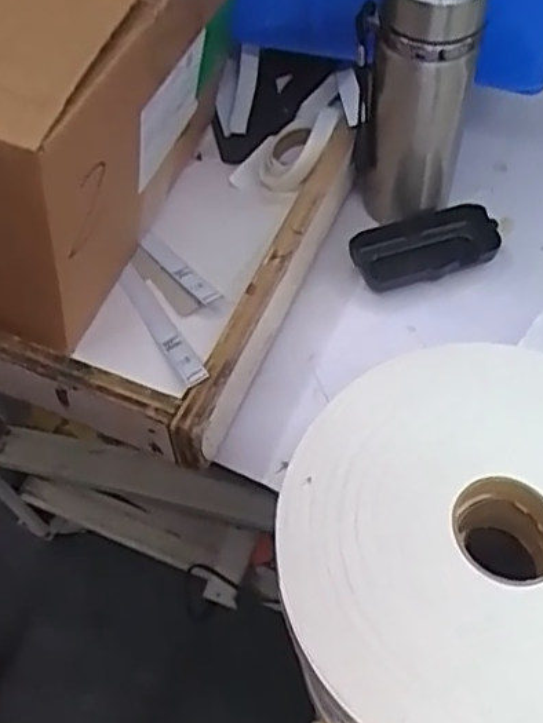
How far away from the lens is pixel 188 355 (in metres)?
0.482

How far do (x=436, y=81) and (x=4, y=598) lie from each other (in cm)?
105.3

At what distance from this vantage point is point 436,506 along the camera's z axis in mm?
282

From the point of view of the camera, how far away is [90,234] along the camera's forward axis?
46.0 cm

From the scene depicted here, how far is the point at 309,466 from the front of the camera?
0.292 meters

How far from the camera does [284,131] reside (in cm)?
59.6

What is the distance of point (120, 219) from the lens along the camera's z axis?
49.1 centimetres

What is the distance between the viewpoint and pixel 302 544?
0.274m

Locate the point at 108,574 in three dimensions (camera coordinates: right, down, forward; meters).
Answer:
(-0.253, 0.332, 1.195)

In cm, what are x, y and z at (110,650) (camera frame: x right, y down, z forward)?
(-24.2, 43.7, 116.2)

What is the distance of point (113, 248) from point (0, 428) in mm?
545

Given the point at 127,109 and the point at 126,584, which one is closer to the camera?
the point at 127,109

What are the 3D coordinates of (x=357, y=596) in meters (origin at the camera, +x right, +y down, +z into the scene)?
(0.030, 0.083, 0.269)

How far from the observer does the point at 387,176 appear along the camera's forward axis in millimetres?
596

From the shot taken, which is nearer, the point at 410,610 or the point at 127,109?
the point at 410,610

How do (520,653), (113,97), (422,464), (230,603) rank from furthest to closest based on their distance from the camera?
(230,603)
(113,97)
(422,464)
(520,653)

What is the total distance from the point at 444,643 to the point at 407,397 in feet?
0.314

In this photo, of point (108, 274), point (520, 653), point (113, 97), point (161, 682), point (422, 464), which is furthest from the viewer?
point (161, 682)

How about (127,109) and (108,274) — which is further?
(108,274)

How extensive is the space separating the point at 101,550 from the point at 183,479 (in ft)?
1.597

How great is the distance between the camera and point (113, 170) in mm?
428

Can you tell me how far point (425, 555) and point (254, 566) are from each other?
73.7 centimetres
